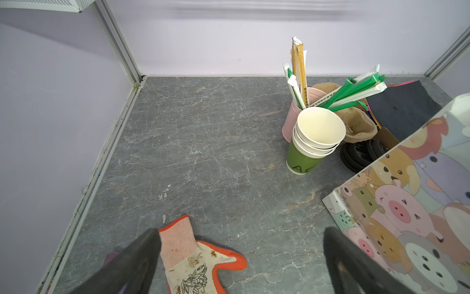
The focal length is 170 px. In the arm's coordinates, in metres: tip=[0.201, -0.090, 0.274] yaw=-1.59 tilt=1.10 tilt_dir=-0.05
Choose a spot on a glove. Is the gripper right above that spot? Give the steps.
Glove: at (193, 259)
Where the gripper would land: (231, 262)
Gap right in the image ≈ -0.068 m
Gap up in the image ≈ 0.004 m
Image right, in the arm's axes = (cos(yaw), sin(yaw)) = (cos(-1.59), sin(-1.59)) = (-0.019, -1.000)
Image up, in the arm's axes = (-sin(yaw), cos(yaw)) = (1.000, -0.019)
Move = gap right × image right + gap up × image up = -0.068 × (-0.019, -1.000) + 0.004 × (1.000, -0.019) = (0.005, 0.068) m
Goal = tip + move = (0.201, -0.090) + (0.005, 0.068) = (0.206, -0.022) m
Length of the move = √(0.005² + 0.068²) = 0.068 m
Lined up (within 0.02 m)? 0.068 ≥ 0.02, so no
